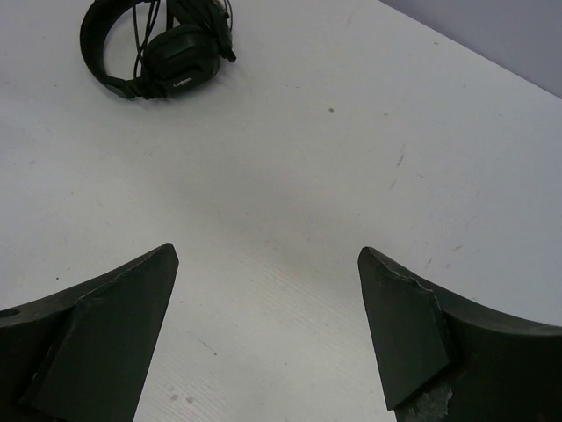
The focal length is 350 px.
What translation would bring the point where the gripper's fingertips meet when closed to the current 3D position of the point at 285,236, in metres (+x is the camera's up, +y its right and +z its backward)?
(-0.007, 0.011, -0.247)

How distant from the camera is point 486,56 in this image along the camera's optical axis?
50.5 cm

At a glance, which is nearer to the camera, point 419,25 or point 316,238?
point 316,238

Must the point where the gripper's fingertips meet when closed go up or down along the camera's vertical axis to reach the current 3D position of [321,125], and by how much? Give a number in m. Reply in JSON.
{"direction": "up", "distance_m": 0.135}

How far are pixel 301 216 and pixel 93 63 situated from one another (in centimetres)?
32.8

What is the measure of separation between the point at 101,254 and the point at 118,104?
0.651ft

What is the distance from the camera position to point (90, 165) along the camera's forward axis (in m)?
0.413

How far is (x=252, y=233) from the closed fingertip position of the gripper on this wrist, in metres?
0.248

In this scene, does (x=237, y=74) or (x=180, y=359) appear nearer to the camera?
(x=180, y=359)

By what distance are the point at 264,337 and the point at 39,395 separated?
307 millimetres

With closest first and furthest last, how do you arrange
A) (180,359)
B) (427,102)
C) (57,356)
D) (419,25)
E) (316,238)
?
1. (57,356)
2. (180,359)
3. (316,238)
4. (427,102)
5. (419,25)

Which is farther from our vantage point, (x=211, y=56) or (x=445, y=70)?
(x=445, y=70)

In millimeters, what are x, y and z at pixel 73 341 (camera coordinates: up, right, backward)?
(-28, -47, -77)

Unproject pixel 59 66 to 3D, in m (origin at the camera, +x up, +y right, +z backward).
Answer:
(0.201, -0.299, -0.457)

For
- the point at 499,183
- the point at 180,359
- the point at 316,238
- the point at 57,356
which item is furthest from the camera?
the point at 499,183

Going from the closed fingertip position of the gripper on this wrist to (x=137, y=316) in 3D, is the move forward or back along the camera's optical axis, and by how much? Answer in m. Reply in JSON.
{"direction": "back", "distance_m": 0.038}

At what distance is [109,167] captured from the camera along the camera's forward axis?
0.413m

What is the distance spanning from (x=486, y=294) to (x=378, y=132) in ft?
0.767

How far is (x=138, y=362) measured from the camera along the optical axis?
0.113 m

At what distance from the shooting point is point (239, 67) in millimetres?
471

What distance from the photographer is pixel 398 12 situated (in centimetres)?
52.0

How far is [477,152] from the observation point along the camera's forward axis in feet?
1.466

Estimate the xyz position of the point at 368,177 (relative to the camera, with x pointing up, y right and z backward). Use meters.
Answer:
(0.048, 0.108, -0.427)

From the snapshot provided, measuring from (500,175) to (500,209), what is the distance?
48 millimetres

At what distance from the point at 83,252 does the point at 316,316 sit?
0.265m

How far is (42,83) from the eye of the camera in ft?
1.467

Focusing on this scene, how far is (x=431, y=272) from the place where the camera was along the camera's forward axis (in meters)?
0.391
